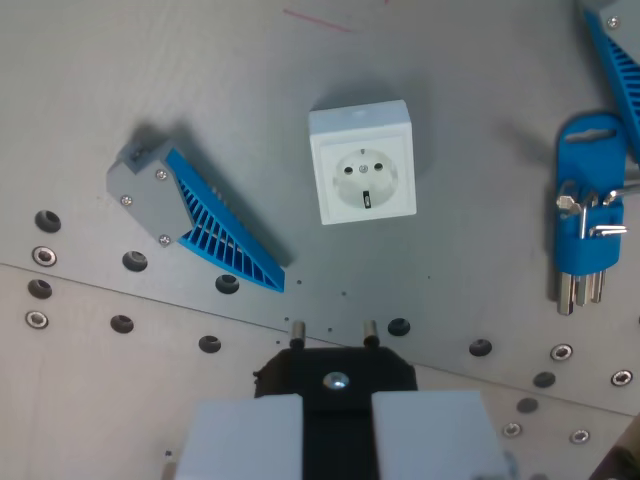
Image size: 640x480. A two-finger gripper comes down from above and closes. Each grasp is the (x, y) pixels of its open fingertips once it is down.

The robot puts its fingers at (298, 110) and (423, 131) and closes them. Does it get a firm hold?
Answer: Yes

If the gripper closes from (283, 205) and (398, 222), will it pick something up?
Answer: No

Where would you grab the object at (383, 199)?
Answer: [[298, 166], [425, 152]]

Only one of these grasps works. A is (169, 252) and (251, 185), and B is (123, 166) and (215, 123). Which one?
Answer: A

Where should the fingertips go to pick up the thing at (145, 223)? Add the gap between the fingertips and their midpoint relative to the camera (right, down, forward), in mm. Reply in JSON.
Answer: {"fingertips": [[174, 250], [245, 185]], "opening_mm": 73, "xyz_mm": [-73, -18, 425]}

